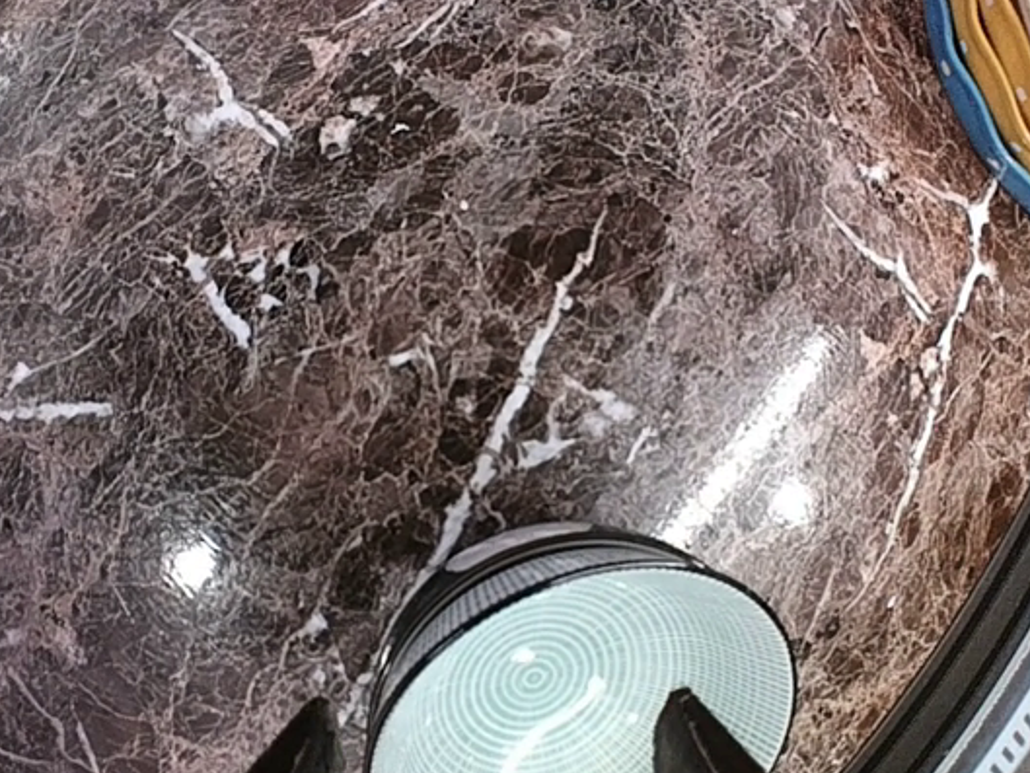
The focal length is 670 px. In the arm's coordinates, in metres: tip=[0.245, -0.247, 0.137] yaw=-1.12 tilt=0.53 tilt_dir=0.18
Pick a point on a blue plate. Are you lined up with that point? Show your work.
Blue plate: pixel (1019, 184)
Spot straight below the gripper: (472, 649)
Offset right in the image ≈ 0.262 m
Offset up in the image ≈ 0.148 m
Image right, in the arm's axes = (cos(yaw), sin(yaw)) = (cos(-1.12), sin(-1.12)) = (0.436, -0.900)
Image up, in the arm's axes = (-sin(yaw), cos(yaw)) = (0.900, 0.436)
Move = offset right × image right + offset up × image up = 0.262 × (0.436, -0.900) + 0.148 × (0.900, 0.436) = (0.247, -0.171) m
Goal = tip + move = (0.245, -0.247) + (0.247, -0.171) = (0.492, -0.418) m
Distance to move = √(0.247² + (-0.171)²) = 0.300 m
Lined up (within 0.02 m)? 0.300 ≥ 0.02, so no
